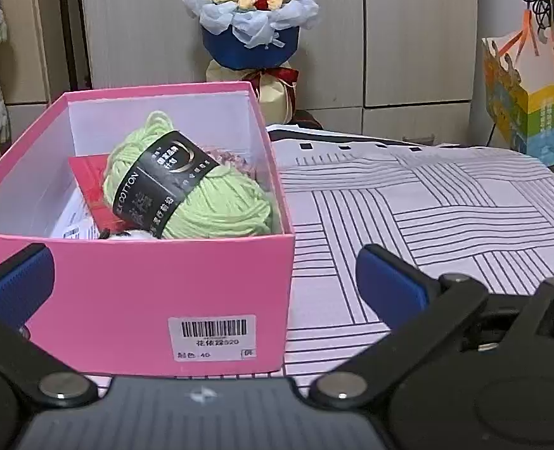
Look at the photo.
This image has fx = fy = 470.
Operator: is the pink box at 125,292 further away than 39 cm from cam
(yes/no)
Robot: No
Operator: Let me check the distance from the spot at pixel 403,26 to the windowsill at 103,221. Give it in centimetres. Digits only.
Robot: Windowsill not found
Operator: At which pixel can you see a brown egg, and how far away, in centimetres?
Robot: Not in view
